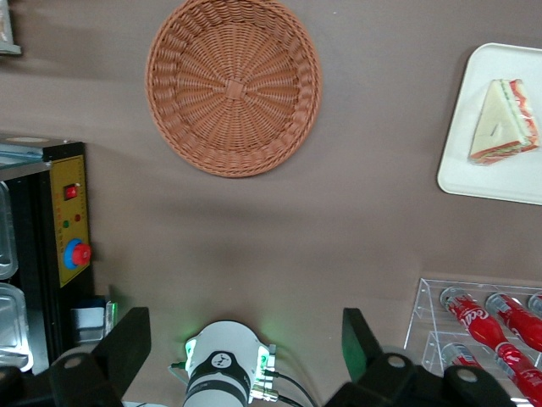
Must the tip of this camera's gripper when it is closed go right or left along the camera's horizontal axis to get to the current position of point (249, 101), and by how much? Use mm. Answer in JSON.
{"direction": "left", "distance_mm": 30}

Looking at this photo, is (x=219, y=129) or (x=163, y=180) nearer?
(x=219, y=129)

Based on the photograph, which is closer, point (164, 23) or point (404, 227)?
point (164, 23)

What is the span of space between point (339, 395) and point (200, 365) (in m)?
0.611

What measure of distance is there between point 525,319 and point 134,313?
73.0 cm

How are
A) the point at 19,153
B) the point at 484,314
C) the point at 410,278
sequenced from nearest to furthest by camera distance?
the point at 19,153, the point at 484,314, the point at 410,278

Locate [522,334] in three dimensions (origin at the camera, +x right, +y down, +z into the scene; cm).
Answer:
(45.4, 23.1, 59.7)

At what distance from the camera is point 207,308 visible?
72.1cm

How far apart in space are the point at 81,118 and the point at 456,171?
71.4cm

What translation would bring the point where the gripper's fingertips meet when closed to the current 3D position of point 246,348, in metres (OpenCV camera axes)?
(-0.042, 0.236, 0.507)

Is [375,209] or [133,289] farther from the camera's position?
[133,289]

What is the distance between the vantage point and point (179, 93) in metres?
0.584

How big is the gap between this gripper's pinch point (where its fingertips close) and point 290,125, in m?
0.464

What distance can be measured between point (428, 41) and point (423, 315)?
54.6cm

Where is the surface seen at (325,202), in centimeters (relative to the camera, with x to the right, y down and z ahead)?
(10.3, -1.1, 64.8)

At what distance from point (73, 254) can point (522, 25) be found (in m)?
0.880

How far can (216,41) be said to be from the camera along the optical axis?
1.832ft

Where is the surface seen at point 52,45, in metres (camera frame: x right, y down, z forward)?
(-0.390, -0.287, 0.578)

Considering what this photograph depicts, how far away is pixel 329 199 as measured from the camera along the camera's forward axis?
64.6 cm

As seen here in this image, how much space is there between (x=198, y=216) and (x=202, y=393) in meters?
0.317

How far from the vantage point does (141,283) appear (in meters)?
0.707

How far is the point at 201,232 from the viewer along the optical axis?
67.2 cm

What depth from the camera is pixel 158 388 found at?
2.579 ft

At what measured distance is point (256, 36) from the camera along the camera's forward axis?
21.77 inches

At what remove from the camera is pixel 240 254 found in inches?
26.91

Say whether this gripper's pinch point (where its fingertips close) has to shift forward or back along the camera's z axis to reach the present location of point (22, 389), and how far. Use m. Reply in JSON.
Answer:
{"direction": "back", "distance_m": 0.065}

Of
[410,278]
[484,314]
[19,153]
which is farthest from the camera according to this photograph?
[410,278]
